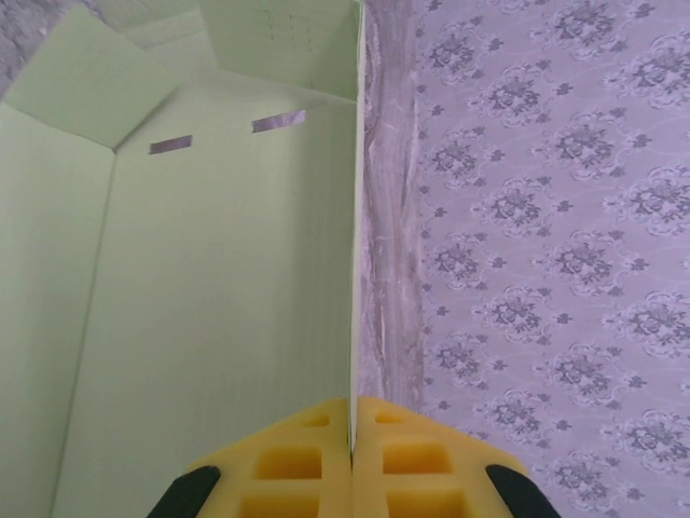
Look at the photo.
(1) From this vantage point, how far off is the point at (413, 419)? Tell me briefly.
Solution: Looking through the camera, the point at (413, 419) is about 8 cm away.
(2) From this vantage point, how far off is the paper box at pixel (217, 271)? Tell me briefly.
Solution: Looking through the camera, the paper box at pixel (217, 271) is about 16 cm away.
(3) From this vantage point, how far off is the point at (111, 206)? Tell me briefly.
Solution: Looking through the camera, the point at (111, 206) is about 17 cm away.
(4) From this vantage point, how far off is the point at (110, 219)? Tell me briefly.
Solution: Looking through the camera, the point at (110, 219) is about 17 cm away.
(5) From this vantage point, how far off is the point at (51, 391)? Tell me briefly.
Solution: Looking through the camera, the point at (51, 391) is about 15 cm away.
